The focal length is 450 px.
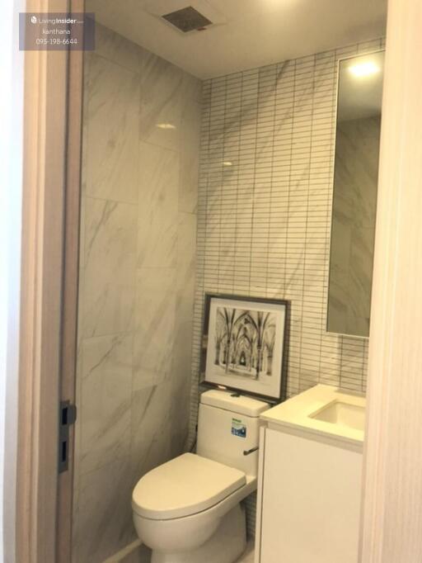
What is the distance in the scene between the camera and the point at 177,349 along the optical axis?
2469 mm

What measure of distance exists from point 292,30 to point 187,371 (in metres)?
1.76

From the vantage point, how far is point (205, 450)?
229 centimetres

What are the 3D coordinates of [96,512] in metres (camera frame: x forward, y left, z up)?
(2.02, 0.51, -1.03)

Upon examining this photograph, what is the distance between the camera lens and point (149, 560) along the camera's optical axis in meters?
2.26

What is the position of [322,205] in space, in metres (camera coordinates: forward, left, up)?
(2.11, -0.52, 0.36)

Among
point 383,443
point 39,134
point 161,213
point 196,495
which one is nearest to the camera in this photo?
point 383,443

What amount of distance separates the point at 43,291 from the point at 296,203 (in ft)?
5.04

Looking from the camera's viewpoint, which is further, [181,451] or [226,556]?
[181,451]

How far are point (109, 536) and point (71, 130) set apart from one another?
6.16ft

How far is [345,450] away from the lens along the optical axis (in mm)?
1548

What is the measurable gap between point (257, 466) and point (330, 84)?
1.80 meters

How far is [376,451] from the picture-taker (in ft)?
2.15

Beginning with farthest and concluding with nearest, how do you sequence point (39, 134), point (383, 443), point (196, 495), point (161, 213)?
point (161, 213)
point (196, 495)
point (39, 134)
point (383, 443)

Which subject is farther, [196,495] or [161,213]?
[161,213]

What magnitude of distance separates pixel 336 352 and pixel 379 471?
1.48 m

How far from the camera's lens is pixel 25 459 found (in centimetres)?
93

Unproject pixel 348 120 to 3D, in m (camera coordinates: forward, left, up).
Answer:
(1.98, -0.60, 0.70)

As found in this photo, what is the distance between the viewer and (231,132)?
243 centimetres

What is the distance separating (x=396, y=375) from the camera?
0.63 m

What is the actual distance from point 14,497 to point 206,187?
1.90m

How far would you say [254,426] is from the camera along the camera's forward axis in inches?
83.9

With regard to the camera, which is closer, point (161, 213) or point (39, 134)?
point (39, 134)
